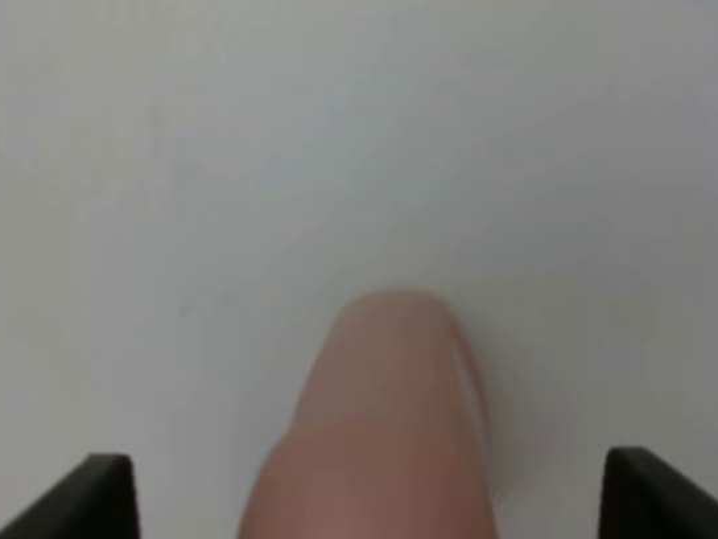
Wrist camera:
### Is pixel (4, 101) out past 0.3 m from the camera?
Nope

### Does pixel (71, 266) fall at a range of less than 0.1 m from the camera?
Nope

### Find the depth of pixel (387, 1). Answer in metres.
0.157 m

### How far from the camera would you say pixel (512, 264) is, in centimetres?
16.3 cm

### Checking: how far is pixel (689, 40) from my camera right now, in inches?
6.1 in

